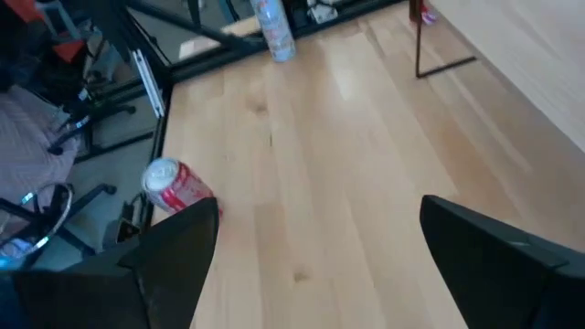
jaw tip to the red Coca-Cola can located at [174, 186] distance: 312 mm
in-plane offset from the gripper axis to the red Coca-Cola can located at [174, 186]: 161 mm to the left; 102 mm down
